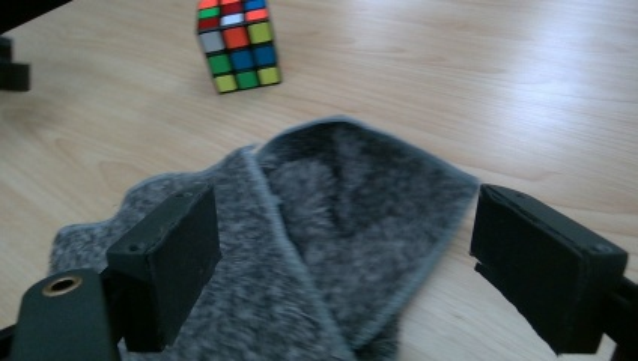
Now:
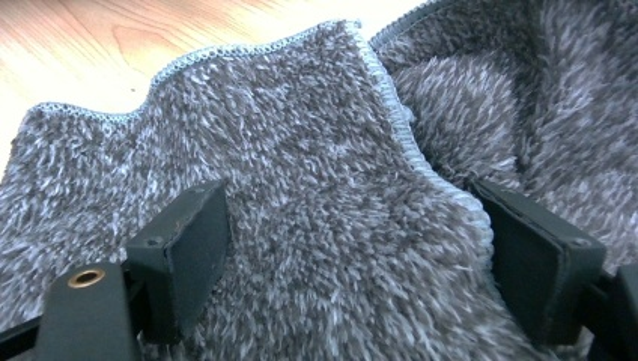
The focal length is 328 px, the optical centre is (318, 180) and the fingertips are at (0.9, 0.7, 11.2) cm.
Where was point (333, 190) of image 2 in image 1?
[232, 251]
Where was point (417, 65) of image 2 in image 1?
[284, 164]
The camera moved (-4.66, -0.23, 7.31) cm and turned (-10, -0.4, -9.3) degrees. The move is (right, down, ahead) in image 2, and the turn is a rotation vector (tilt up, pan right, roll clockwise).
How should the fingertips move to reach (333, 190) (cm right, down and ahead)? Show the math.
Same point in image 1: (232, 251)
Lens distortion: small
Corrected for the turn = (232, 251) rotated by (10, 0.4, 9.3) degrees = (230, 179)
Shift in x = 230 - 333 = -103 px
Pixels from centre = 230 - 318 = -88 px
Depth = (focal length × move right - pixels from centre × move ahead) / shift = (328 × (-4.66) - (-88) × 7.31) / (-103) = (-1528.48 - (-643.28)) / (-103) = -885.2 / (-103) = 8.6 cm
Right of the camera = (x - centre x) × depth / focal length = (333 - 318) × 8.6 / 328 = 0.4 cm
Down from the camera = (y - centre y) × depth / focal length = (190 - 180) × 8.6 / 328 = 0.3 cm
From the fingertips = (right, down, depth) - fingertips = (0.4, 0.3, 8.6) - (0.9, 0.7, 11.2) = (-0.5, -0.4, -2.6) cm
Between the fingers? maybe
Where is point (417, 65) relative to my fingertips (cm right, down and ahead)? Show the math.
Same point in image 1: (284, 164)
Lens distortion: small
Corrected for the turn = (284, 164) rotated by (10, 0.4, 9.3) degrees = (293, 101)
Shift in x = 293 - 417 = -124 px
Pixels from centre = 293 - 318 = -25 px
Depth = (focal length × move right - pixels from centre × move ahead) / shift = (328 × (-4.66) - (-25) × 7.31) / (-124) = (-1528.48 - (-182.75)) / (-124) = -1345.73 / (-124) = 10.9 cm
Right of the camera = (x - centre x) × depth / focal length = (417 - 318) × 10.9 / 328 = 3.3 cm
Down from the camera = (y - centre y) × depth / focal length = (65 - 180) × 10.9 / 328 = -3.8 cm
From the fingertips = (right, down, depth) - fingertips = (3.3, -3.8, 10.9) - (0.9, 0.7, 11.2) = (2.4, -4.5, -0.3) cm
Between the fingers? no
